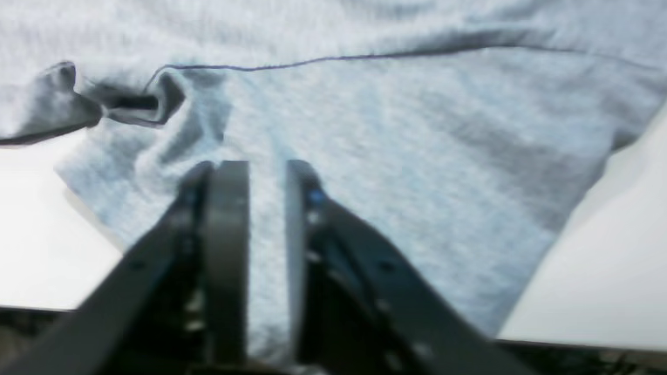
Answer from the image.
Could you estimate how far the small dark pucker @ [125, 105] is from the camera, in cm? The camera is 19.8 centimeters from the small dark pucker @ [125, 105].
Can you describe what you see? A rumpled light grey-blue cloth is spread over a white surface, with two dark, blurry gripper fingers in front of it.
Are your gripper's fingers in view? Yes, they are.
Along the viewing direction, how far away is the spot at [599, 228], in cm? The depth is 21.5 centimeters.
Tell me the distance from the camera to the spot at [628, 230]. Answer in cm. The depth is 21.7 centimeters.
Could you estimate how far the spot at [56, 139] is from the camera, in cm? The depth is 19.6 centimeters.
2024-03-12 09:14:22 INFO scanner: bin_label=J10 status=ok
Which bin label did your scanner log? J10
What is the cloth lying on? The cloth is lying on a flat white surface.
